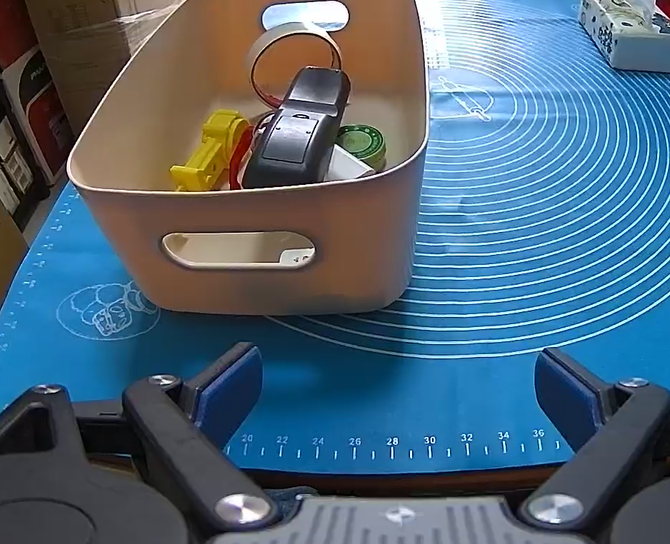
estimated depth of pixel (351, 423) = 10.9 in
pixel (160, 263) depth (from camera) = 11.3 in
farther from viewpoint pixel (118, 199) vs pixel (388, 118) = pixel (388, 118)
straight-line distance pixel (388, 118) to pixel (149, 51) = 8.2 in
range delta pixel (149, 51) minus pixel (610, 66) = -5.3 in
